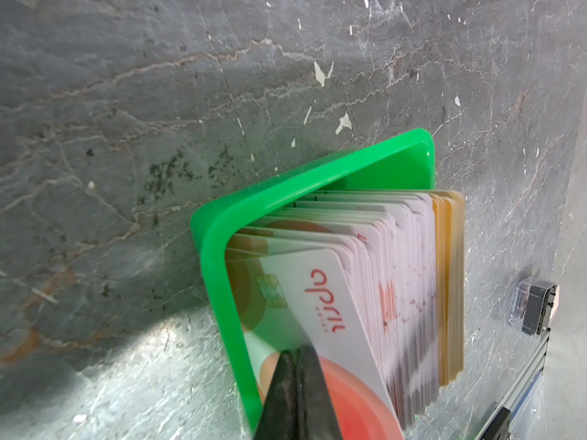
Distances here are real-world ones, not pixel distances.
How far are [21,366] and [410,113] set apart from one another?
0.19m

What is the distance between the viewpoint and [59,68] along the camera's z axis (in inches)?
2.94

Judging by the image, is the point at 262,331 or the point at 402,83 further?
the point at 402,83

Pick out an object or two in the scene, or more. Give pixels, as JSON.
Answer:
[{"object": "green plastic tray", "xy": [213, 243]}]

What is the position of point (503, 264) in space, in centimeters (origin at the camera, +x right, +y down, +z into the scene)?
(22.7, 4.3, 32.2)

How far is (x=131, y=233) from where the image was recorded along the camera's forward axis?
9.4 centimetres

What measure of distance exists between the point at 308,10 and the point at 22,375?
0.14 meters

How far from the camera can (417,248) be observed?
99 mm

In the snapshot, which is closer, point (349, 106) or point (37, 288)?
point (37, 288)

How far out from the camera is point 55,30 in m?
0.07

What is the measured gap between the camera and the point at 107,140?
0.277 ft

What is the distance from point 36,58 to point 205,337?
95mm

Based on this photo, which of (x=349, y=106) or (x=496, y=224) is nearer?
(x=349, y=106)

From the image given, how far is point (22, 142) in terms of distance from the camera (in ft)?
0.24

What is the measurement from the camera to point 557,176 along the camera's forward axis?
40.3 centimetres

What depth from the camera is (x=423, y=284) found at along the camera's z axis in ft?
0.35

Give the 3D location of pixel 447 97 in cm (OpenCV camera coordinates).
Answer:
(10.1, -7.5, 18.8)

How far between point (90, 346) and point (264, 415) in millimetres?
60
